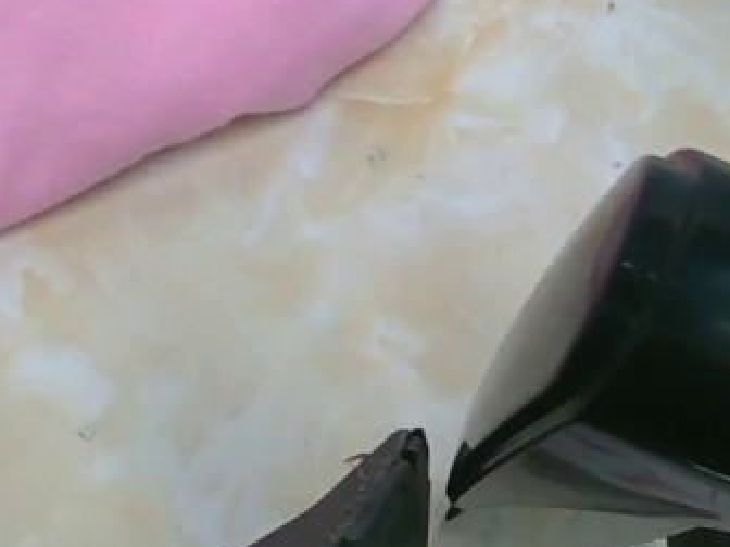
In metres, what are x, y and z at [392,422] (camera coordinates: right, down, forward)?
(0.007, 0.037, 0.232)

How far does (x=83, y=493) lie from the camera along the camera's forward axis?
230mm

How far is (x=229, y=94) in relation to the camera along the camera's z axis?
0.246 m

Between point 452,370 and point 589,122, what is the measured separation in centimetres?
8.4

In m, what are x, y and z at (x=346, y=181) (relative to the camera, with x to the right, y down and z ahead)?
(-0.004, -0.024, 0.259)

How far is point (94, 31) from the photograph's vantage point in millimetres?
237

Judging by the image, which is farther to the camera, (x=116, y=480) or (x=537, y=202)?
(x=537, y=202)

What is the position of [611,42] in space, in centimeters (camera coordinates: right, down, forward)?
(7.3, -6.9, 27.4)

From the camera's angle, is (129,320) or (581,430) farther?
(129,320)

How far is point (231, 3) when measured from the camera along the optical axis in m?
0.240

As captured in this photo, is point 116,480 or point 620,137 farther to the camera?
point 620,137

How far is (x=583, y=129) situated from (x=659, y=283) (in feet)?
0.671

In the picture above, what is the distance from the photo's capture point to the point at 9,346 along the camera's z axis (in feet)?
0.805

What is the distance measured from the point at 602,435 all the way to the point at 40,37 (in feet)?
0.650

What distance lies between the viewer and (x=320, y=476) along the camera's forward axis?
22.8 centimetres

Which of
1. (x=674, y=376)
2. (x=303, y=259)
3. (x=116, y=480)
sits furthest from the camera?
(x=303, y=259)

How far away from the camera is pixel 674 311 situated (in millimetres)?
66

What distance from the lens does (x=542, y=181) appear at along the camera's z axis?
257mm

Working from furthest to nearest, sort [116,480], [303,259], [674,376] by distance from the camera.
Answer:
1. [303,259]
2. [116,480]
3. [674,376]

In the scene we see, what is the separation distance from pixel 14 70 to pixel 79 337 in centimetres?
6.4

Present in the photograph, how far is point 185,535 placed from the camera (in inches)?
8.84

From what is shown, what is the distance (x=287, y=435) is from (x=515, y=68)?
0.122m

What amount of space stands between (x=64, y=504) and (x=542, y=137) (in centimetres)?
15.3
